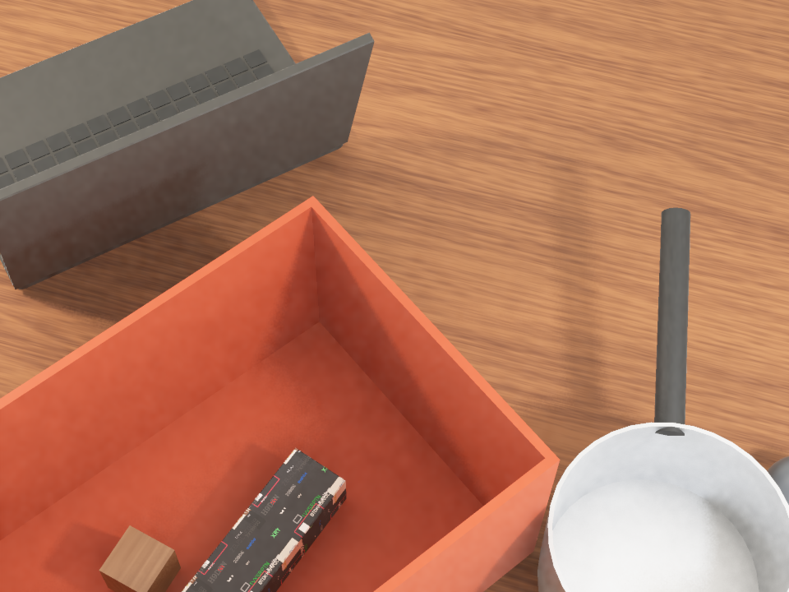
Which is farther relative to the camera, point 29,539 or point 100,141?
point 100,141

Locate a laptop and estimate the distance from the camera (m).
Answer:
(166,152), 1.034 m

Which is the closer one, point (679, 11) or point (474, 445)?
point (474, 445)

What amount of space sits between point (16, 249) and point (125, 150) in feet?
0.443

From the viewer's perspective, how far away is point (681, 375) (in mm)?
1005

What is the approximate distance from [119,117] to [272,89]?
0.248 metres

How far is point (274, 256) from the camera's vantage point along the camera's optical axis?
100.7 centimetres

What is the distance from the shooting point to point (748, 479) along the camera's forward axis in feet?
3.264

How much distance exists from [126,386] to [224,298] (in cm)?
9.3

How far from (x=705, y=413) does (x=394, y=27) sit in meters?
0.462

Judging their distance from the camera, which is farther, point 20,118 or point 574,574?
point 20,118

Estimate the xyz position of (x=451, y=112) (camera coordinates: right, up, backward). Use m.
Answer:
(0.051, 0.164, -1.246)

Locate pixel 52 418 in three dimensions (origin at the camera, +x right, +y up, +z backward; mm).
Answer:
(-235, -84, -960)

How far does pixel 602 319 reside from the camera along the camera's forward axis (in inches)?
44.95

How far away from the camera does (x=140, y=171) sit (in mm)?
1042

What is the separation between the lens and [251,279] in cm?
100.8

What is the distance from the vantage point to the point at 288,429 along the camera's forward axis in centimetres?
108.6

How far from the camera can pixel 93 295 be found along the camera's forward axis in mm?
1147
